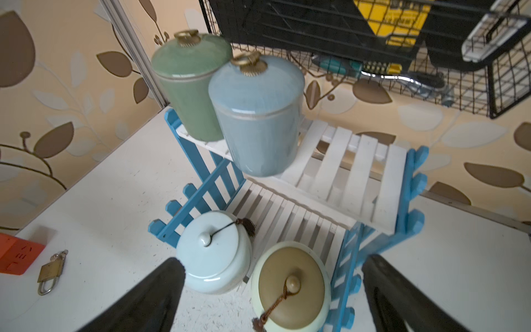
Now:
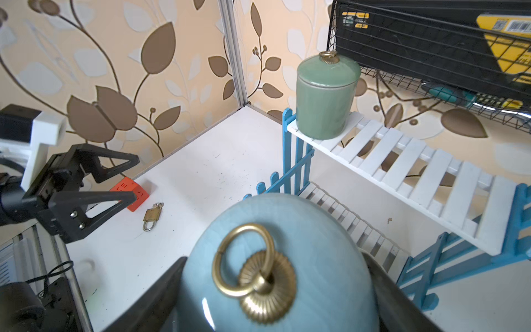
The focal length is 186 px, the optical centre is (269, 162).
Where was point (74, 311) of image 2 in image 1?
out of view
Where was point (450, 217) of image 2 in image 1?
[349, 203]
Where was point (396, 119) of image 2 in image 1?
[315, 97]
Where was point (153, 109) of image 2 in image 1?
[25, 134]
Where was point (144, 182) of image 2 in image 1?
[34, 230]
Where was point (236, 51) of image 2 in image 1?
[135, 42]
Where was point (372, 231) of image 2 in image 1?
[311, 215]
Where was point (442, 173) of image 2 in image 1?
[342, 153]
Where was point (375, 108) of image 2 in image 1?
hidden
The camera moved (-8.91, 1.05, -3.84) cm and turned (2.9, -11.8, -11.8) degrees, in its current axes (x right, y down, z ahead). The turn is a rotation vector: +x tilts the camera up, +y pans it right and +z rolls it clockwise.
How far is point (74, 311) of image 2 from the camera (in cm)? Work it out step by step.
Same point in image 1: out of view, so can't triangulate
Depth ≈ 39.3 cm
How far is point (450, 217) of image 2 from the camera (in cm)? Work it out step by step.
Same point in image 1: (349, 203)
Lens distortion: small
With the camera's turn undone = (349, 203) rotated by (-2.9, 11.8, 11.8) degrees = (388, 240)
Shift in x = 388 - 450 = -62 px
Pixels from centre = 388 - 269 = 119 px
Depth = (focal length · move right - pixels from centre · move ahead) / shift = (186 · (-8.91) - 119 · (-3.84)) / (-62) = (-1657.26 - (-456.96)) / (-62) = -1200.3 / (-62) = 19.4 cm
